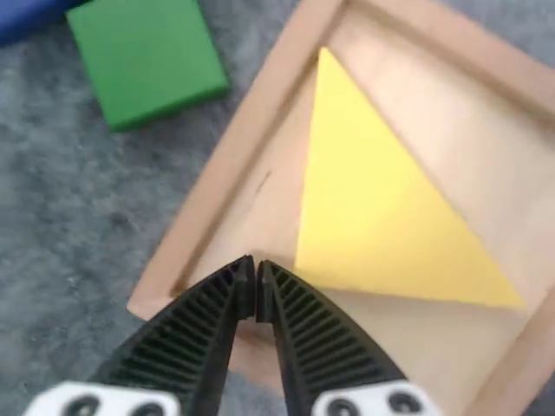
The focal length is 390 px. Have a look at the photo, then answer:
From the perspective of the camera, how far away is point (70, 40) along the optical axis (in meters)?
0.119

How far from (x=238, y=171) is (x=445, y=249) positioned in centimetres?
6.8

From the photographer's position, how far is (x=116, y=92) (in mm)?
112

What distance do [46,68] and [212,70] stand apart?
0.175 ft

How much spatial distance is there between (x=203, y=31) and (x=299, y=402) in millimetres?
98

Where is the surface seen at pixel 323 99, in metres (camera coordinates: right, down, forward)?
(0.011, -0.033, 0.118)

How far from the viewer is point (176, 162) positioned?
0.123m

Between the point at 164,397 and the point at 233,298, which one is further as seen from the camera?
the point at 233,298

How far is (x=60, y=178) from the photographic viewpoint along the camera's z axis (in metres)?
0.123

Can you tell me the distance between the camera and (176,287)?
0.120 meters

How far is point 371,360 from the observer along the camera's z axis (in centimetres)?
8.6

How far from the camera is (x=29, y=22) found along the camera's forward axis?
11.0cm

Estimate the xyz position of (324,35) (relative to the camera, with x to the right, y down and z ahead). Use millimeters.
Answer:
(11, -52, 117)

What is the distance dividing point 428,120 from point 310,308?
68mm

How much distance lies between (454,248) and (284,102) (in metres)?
0.068

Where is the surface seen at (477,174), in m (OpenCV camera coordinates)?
(0.059, -0.010, 0.120)

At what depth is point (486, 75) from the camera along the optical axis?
0.373ft

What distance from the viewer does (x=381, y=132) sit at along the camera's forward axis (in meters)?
0.119

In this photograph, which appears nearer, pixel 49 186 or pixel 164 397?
pixel 164 397

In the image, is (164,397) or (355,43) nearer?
(164,397)

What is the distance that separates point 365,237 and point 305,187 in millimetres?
24
